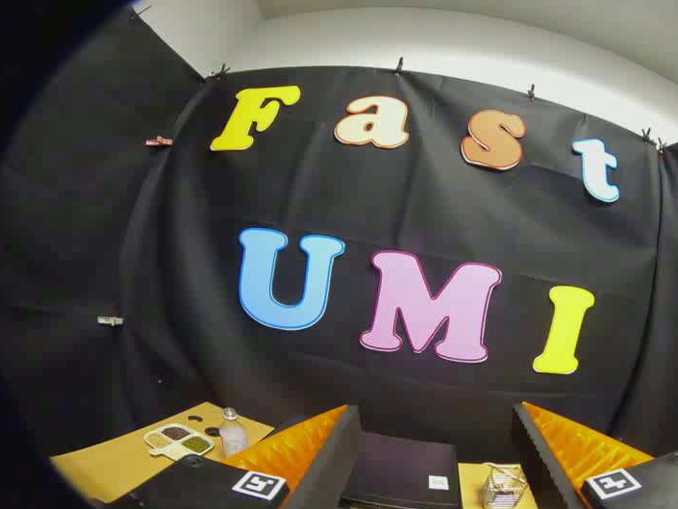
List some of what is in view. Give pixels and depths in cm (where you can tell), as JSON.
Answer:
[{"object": "small clear bottle", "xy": [232, 431]}, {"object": "toaster oven", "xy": [400, 493], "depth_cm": 30.6}, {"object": "small wire basket", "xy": [503, 486]}, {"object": "divided white plate", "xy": [178, 441]}]

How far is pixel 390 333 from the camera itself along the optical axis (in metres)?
0.799

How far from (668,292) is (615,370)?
36.4 centimetres

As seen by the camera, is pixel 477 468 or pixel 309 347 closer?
pixel 477 468

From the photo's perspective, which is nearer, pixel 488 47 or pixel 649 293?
pixel 649 293

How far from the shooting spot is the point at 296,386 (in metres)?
0.839

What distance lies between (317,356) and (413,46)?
1.337 m

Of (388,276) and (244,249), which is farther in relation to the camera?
(244,249)

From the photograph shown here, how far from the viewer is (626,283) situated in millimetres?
654

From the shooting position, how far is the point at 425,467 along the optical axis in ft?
1.231

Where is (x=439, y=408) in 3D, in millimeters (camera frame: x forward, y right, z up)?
(725, 248, -479)

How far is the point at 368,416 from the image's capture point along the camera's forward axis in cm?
77.2

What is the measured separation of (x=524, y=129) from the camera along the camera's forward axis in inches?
32.17

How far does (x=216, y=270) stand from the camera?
94.8 centimetres

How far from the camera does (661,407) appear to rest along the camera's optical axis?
467 millimetres

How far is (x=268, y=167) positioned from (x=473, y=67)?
85.2 centimetres

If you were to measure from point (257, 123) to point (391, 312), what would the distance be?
0.864 meters

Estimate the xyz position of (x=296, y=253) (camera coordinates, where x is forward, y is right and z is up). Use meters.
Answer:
(0.900, -0.123, 0.005)
